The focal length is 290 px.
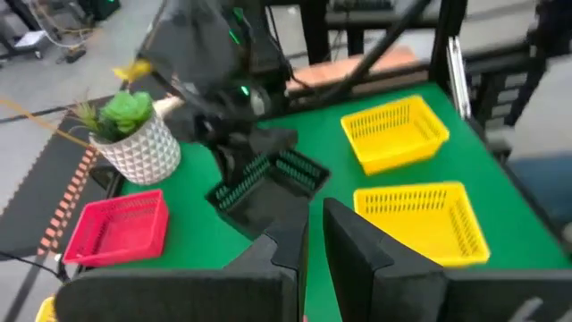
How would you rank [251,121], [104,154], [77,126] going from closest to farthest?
[251,121] < [104,154] < [77,126]

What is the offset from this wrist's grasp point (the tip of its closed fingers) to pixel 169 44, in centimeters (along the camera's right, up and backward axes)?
(-11.3, 12.2, -14.0)

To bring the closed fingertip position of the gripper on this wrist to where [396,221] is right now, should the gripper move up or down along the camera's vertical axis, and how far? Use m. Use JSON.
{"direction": "down", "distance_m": 0.071}

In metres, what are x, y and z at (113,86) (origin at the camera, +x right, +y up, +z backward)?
(-1.624, 0.716, -2.662)

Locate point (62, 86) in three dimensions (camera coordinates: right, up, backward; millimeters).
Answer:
(-2269, 775, -2874)

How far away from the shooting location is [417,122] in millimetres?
550

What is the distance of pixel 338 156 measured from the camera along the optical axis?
561 millimetres

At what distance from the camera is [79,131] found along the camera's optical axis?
2286 millimetres

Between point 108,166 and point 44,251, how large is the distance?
1441mm

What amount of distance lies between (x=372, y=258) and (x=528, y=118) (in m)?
2.04

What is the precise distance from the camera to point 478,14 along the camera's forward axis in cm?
235.9

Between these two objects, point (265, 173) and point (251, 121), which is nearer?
point (251, 121)

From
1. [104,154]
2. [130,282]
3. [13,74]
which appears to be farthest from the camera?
[13,74]

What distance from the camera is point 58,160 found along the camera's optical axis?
2.08 meters

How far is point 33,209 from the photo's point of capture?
180.4cm

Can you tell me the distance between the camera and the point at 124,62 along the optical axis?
2.95m

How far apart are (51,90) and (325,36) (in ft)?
10.44

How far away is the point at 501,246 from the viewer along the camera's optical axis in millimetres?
398

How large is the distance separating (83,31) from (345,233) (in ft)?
15.84

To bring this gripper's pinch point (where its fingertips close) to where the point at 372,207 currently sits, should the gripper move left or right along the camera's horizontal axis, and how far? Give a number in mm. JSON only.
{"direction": "right", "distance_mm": 121}

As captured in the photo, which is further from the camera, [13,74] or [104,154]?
[13,74]

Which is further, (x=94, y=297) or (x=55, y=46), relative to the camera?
(x=55, y=46)

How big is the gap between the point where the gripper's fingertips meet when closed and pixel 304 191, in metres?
0.33

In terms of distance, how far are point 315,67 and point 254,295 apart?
0.78m

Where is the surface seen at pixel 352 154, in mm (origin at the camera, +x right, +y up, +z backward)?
(123, 18, -557)

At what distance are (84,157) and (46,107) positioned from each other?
109.4cm

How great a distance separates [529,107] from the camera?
1.65 metres
